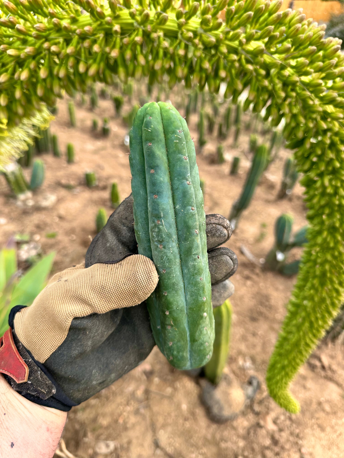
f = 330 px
Work out which of the cactus cutting at column 171, row 234 and the green agave leaf at column 32, row 281 is closer to the camera. Answer: cactus cutting
Say how far the cactus cutting at column 171, row 234 is from the black glove cuff at column 37, row 378. Use centimetres. Leave out the unit. Answer: 18.5
Tell me how far into the scene the black glove cuff at column 37, row 378 sits, measured from the camera. Use centimetres. Leave out the unit. Answer: 30.8
If you measured straight from point column 35, row 316 to the green agave leaf at column 32, row 281 with a ruler, what would you get in centimetres? Leave out the unit. Answer: 26.6
What's the depth to point column 338, row 128 in centimetres? Leave out the unit. Answer: 33.2
Work out whether point column 253, row 317 or point column 192, row 283 is the more distant one. Answer: point column 253, row 317
